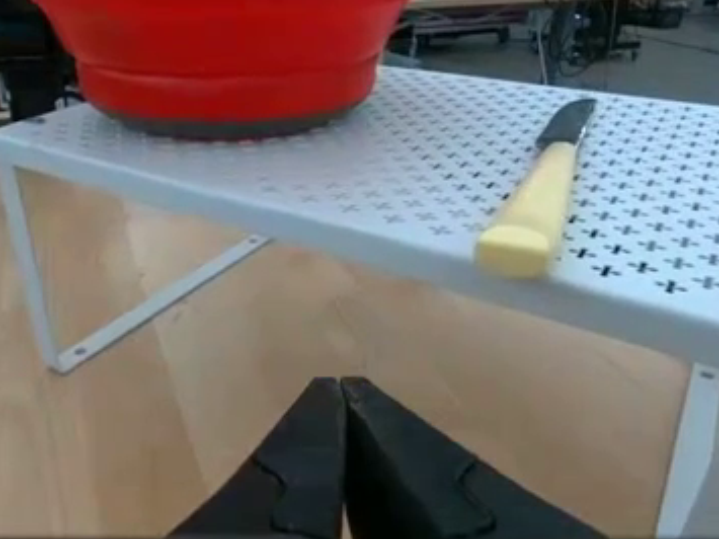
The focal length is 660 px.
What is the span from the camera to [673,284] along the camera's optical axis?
0.19m

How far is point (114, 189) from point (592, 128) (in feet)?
0.70

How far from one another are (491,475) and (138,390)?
0.995ft

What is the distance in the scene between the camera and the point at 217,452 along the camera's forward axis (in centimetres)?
30.5

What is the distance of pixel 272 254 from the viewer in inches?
19.07

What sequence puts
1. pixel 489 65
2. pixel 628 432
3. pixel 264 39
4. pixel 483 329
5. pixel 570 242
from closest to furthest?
pixel 570 242
pixel 264 39
pixel 628 432
pixel 483 329
pixel 489 65

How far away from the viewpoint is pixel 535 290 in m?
0.19

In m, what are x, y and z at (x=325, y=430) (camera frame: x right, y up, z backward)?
(-0.004, -0.020, -0.081)

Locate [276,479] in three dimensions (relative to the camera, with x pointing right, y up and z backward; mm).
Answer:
(-9, -22, -67)

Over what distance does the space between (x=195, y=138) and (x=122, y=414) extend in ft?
0.49

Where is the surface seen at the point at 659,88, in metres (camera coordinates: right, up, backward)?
(1.842, 1.125, -4.355)

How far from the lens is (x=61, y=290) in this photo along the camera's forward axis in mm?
421

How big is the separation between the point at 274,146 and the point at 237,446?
0.14 m

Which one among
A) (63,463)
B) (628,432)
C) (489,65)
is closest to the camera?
(63,463)

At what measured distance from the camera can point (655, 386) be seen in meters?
0.37

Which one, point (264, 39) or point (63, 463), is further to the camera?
point (63, 463)

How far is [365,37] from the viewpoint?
268mm

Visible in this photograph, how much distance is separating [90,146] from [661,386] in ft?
1.04

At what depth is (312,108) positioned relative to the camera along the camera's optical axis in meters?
0.28

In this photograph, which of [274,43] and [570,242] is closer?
[570,242]

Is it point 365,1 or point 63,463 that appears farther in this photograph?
point 63,463

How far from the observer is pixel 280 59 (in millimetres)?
250

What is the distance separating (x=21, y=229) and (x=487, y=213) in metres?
0.22
